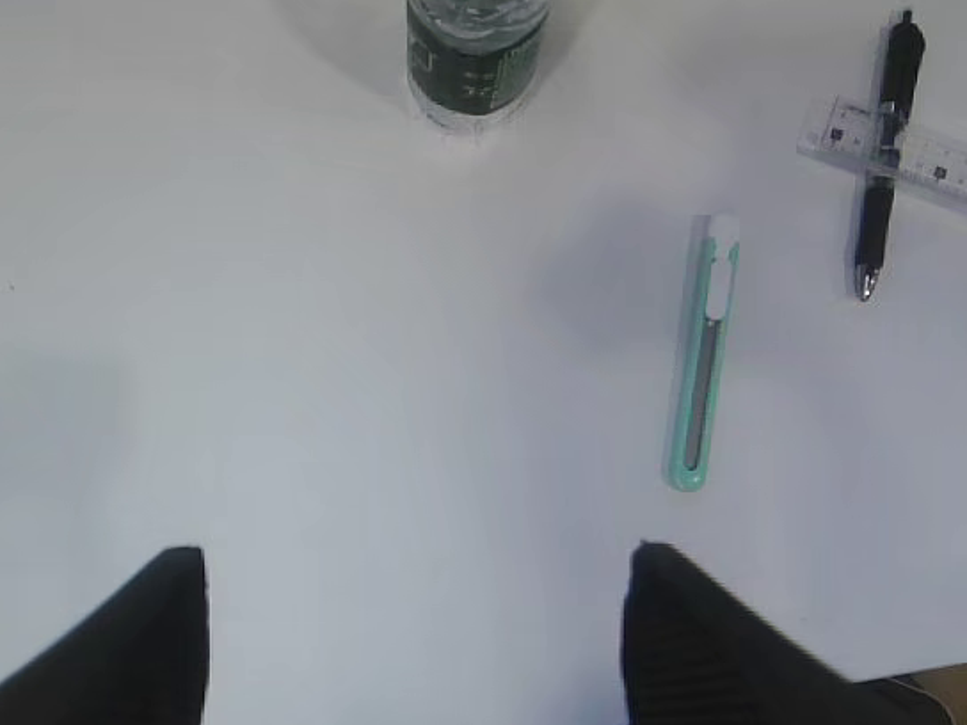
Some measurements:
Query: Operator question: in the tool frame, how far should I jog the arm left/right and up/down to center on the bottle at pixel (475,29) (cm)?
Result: Move 2.5 cm right and 7.7 cm up.
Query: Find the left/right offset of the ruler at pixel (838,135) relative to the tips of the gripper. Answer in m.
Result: From here, 0.206 m right.
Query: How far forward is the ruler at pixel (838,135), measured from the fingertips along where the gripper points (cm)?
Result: Something like 33.7 cm.
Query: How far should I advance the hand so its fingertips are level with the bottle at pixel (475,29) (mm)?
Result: 261 mm from the fingertips.
